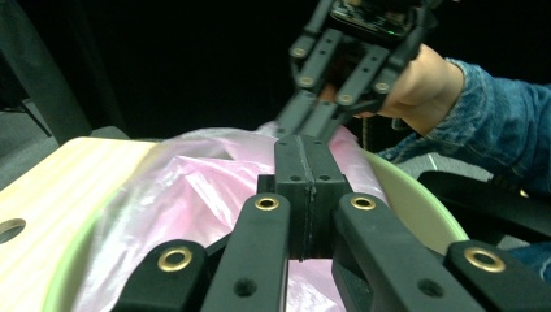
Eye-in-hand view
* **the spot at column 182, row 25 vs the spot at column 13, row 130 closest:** spot at column 182, row 25
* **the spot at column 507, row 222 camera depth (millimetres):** 397
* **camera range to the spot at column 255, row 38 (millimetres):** 1028
